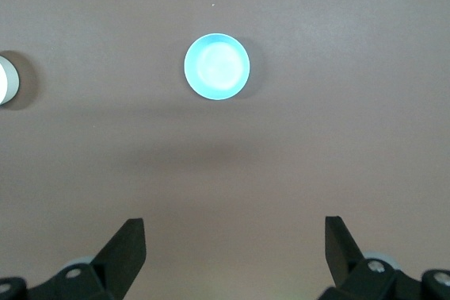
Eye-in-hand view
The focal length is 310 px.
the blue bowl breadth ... 12.1 cm
